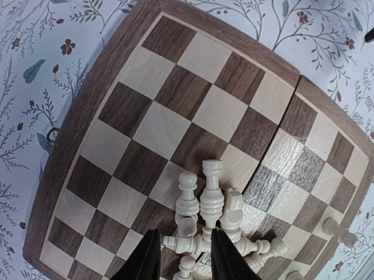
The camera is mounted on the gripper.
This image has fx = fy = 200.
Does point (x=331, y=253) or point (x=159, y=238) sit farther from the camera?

Farther: point (x=331, y=253)

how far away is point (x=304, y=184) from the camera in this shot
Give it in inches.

5.5 inches from the camera.

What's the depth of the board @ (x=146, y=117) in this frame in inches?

Close to 5.3 inches.

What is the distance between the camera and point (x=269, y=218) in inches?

I'd say 5.5 inches.

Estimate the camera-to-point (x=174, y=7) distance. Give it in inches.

Its depth is about 5.2 inches.

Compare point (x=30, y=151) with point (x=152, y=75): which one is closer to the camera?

Point (x=152, y=75) is closer.

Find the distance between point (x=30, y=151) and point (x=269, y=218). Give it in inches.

~8.9 inches

